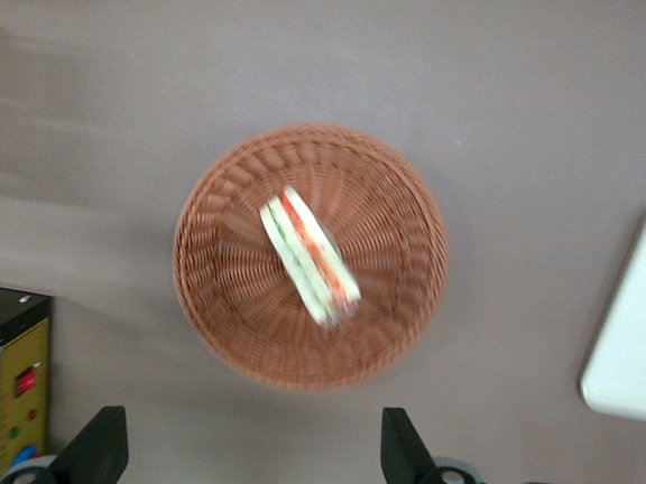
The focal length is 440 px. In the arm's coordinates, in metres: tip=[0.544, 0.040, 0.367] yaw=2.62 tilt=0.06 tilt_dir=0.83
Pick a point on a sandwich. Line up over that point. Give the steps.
Sandwich: at (310, 257)
Going straight down, the gripper lands at: (280, 264)
Offset right in the picture: about 0.029 m
Offset up in the picture: about 0.010 m
Picture right, in the arm's axes = (cos(yaw), sin(yaw)) = (cos(2.62), sin(2.62)) = (-0.867, 0.498)
Picture up, in the arm's axes = (-sin(yaw), cos(yaw)) = (-0.498, -0.867)
Move = offset right * picture right + offset up * picture up = 0.029 * (-0.867, 0.498) + 0.010 * (-0.498, -0.867) = (-0.030, 0.006) m
Goal = tip + move = (0.544, 0.040) + (-0.030, 0.006) = (0.514, 0.046) m
Distance to move = sqrt((-0.030)^2 + 0.006^2) = 0.031 m
Lined up before moving (within 0.02 m)? 0.031 >= 0.02, so no
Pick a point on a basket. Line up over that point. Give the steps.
Basket: at (215, 304)
Going straight down, the gripper lands at: (280, 264)
Offset right in the picture: about -0.078 m
Offset up in the picture: about -0.060 m
Picture right, in the arm's axes = (cos(yaw), sin(yaw)) = (cos(2.62), sin(2.62)) = (-0.867, 0.498)
Picture up, in the arm's axes = (-sin(yaw), cos(yaw)) = (-0.498, -0.867)
Move = offset right * picture right + offset up * picture up = -0.078 * (-0.867, 0.498) + (-0.060) * (-0.498, -0.867) = (0.098, 0.013) m
Goal = tip + move = (0.544, 0.040) + (0.098, 0.013) = (0.642, 0.053) m
Distance to move = sqrt(0.098^2 + 0.013^2) = 0.099 m
Lined up before moving (within 0.02 m)? 0.099 >= 0.02, so no
